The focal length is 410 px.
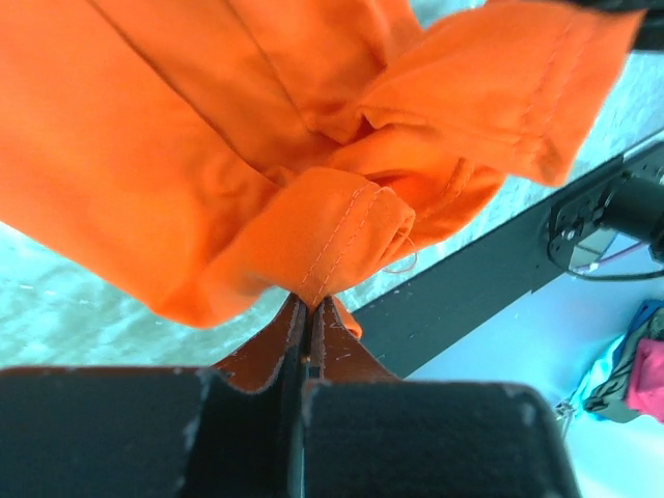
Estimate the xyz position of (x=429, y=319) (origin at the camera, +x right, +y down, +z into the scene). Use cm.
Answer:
(9.4, 6.5, 39.0)

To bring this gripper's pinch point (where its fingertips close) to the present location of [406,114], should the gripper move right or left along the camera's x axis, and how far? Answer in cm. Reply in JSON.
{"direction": "right", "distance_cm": 3.1}

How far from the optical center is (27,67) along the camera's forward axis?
0.16m

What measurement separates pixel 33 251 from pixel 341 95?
175 millimetres

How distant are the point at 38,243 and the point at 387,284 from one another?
0.789ft

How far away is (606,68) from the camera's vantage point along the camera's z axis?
0.347 ft

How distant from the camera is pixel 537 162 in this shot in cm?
11.9

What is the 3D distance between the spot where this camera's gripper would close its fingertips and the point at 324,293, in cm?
1.8

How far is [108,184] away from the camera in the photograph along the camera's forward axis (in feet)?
0.64

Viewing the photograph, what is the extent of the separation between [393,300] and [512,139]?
0.24 metres

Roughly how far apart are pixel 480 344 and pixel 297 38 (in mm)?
394

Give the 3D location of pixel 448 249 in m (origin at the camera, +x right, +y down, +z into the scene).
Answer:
(0.105, -0.002, 0.361)

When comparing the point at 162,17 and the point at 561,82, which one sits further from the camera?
the point at 162,17

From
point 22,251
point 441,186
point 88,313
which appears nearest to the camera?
point 441,186

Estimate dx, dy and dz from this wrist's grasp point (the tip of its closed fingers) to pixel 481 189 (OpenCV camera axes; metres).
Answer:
(0.062, -0.041, 0.000)

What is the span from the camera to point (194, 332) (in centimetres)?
26.4

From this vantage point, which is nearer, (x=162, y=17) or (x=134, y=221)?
(x=162, y=17)

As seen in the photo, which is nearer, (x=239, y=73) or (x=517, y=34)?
(x=517, y=34)

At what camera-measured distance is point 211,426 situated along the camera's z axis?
3.9cm

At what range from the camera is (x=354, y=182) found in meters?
0.13

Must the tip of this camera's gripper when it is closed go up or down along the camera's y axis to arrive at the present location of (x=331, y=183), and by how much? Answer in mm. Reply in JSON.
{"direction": "up", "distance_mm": 41}

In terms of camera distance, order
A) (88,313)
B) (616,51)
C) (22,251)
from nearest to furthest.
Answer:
(616,51) < (22,251) < (88,313)

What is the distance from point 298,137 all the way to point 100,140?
0.331 ft

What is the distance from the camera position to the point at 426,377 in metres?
0.44

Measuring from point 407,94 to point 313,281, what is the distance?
0.07 metres

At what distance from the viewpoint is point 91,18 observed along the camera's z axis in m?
0.17

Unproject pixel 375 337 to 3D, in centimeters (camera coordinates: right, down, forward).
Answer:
(3.9, 7.6, 36.1)
